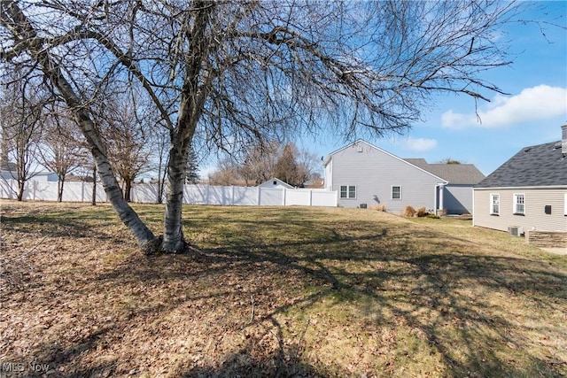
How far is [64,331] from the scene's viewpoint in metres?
3.26

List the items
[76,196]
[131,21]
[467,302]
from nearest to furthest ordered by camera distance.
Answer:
[131,21] → [467,302] → [76,196]

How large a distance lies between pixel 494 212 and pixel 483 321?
559 inches

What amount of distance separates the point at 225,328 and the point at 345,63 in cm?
399

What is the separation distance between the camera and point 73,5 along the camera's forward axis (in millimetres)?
3283

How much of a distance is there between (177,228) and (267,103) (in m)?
2.86

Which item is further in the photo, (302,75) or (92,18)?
(302,75)

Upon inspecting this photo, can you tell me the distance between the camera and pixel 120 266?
188 inches

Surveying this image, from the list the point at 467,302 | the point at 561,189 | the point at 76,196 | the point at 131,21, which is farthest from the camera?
the point at 76,196

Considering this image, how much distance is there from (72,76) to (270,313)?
15.0 feet

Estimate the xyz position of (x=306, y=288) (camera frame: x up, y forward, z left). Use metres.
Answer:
(-1.51, 4.25, -0.34)

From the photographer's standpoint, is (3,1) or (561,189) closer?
(3,1)

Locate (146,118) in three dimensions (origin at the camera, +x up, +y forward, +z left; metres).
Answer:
(1.15, 4.52, 2.21)

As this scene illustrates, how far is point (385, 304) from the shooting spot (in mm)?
3826

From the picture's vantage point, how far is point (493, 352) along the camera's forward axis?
2.99 meters

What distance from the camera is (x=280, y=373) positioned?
280 cm

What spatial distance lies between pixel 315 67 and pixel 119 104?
12.5 feet

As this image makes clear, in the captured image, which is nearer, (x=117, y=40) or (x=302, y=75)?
(x=117, y=40)

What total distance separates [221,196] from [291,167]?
20533mm

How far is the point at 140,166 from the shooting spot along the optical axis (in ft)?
59.8

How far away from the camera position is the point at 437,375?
272cm

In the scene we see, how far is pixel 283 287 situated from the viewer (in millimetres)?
4281

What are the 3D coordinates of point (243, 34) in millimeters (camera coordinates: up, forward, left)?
(1916, 3471, 501)
